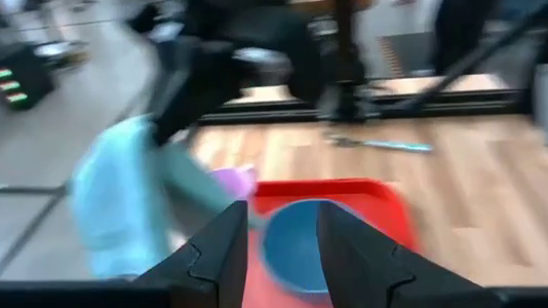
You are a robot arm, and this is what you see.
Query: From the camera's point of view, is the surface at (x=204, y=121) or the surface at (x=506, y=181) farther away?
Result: the surface at (x=204, y=121)
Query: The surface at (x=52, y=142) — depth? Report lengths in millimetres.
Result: ~2519 millimeters
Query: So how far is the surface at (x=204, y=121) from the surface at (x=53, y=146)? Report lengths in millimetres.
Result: ~2248 millimeters
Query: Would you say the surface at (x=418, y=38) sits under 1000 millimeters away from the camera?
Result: no
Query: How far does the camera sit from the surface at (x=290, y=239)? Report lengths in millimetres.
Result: ~495 millimeters
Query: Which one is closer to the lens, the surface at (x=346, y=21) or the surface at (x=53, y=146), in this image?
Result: the surface at (x=346, y=21)
